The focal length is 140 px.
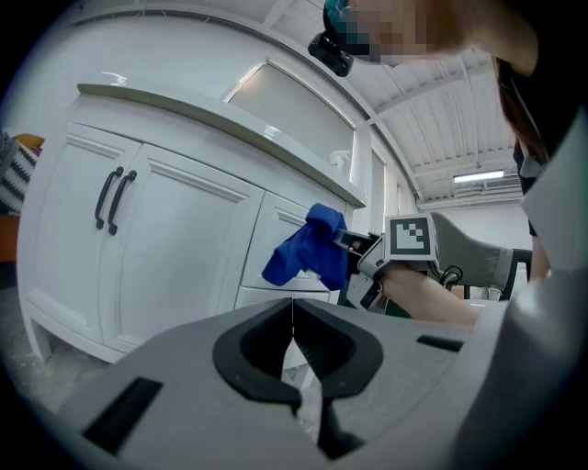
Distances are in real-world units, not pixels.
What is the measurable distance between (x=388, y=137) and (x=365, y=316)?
2807 mm

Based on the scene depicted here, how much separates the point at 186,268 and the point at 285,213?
0.251 metres

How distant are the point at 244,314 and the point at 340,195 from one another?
1.458ft

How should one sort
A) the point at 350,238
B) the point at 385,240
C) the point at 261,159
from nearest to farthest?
the point at 385,240, the point at 350,238, the point at 261,159

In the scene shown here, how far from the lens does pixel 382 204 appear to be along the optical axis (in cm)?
203.6

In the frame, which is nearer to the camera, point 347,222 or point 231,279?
point 231,279

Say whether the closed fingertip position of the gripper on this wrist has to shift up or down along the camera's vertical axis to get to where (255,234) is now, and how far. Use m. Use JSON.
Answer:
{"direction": "up", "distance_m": 0.052}

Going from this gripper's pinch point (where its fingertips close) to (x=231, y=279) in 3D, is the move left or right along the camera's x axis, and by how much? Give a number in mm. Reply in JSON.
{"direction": "left", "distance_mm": 138}

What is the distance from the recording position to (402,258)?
14.9 cm

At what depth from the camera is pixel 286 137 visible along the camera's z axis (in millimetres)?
306

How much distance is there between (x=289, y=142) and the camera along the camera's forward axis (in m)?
0.309

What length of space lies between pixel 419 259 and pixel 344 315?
141 mm

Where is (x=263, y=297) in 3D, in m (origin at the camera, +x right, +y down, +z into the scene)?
(-0.069, 0.150, 0.303)

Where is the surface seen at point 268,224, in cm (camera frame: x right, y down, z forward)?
(-5.6, -2.2, 31.8)

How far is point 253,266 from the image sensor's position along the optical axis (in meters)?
0.295

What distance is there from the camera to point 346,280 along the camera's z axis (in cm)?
23.7

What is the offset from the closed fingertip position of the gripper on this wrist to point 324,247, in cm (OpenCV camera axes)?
(5.2, -2.8, 14.4)

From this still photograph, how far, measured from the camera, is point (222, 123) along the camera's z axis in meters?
0.236

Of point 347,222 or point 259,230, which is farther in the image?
point 347,222

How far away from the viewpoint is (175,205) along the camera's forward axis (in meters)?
0.221

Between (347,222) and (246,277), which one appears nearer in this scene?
(246,277)

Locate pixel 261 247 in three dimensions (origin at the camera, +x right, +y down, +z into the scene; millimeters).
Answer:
(-71, 31, 308)

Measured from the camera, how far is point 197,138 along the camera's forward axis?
0.771 ft

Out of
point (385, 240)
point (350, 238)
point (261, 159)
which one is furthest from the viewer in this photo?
point (261, 159)

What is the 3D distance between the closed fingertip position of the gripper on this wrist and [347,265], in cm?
16.1

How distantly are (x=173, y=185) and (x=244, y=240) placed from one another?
0.189 meters

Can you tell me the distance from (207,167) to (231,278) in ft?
0.792
